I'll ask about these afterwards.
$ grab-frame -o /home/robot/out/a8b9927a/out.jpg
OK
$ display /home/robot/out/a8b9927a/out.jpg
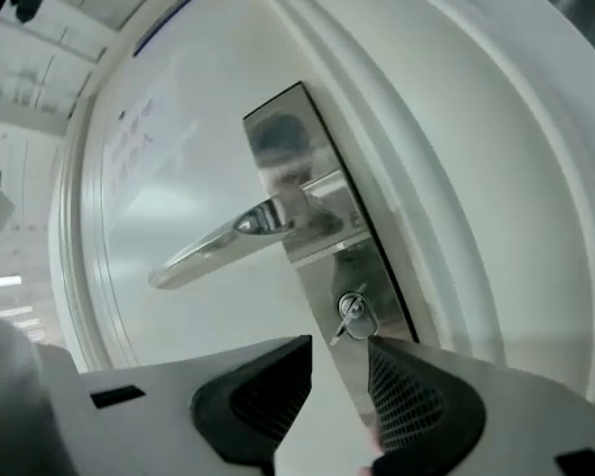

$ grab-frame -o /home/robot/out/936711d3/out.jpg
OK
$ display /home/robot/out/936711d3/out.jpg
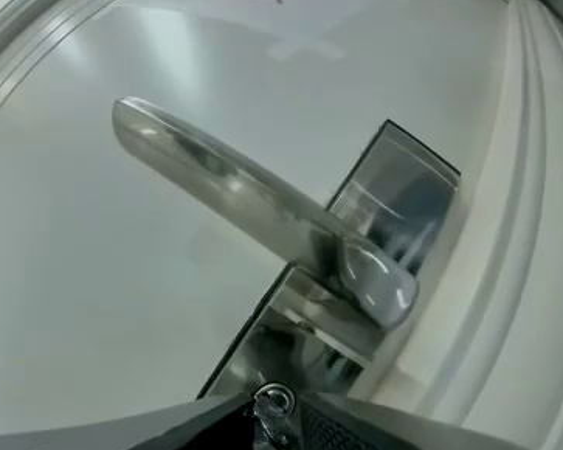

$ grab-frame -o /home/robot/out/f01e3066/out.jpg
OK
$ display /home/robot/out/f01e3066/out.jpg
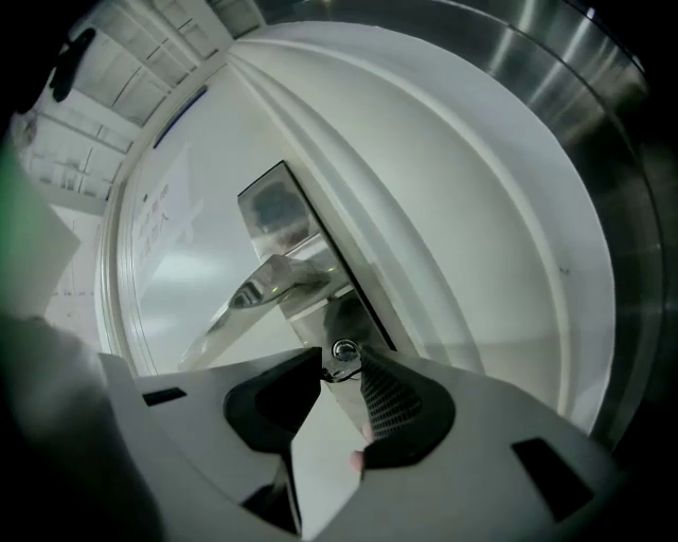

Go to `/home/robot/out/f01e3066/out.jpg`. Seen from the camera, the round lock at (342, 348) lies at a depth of 4.9 inches.
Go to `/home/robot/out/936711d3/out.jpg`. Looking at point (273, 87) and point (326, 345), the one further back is point (273, 87).
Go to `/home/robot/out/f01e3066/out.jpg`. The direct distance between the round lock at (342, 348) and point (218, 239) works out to 7.5 inches.
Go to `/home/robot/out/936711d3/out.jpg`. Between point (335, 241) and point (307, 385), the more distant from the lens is point (307, 385).
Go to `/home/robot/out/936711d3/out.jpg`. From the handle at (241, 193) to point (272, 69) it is 6.4 inches.
